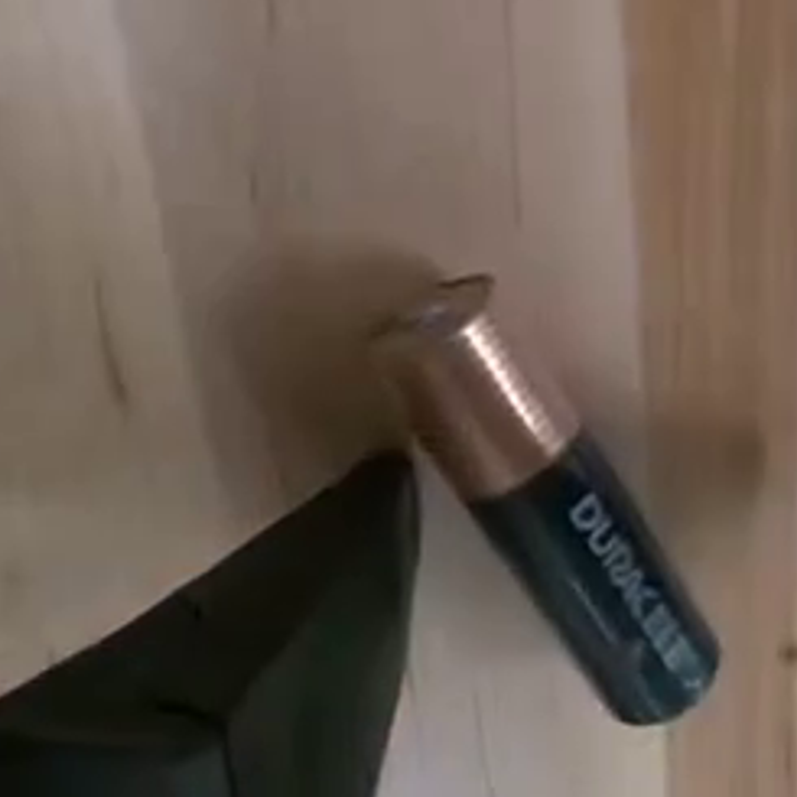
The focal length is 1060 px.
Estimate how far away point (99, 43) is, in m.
0.083
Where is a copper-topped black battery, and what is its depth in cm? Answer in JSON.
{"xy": [548, 515], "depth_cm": 9.0}
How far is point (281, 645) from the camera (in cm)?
6.6
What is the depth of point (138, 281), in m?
0.090
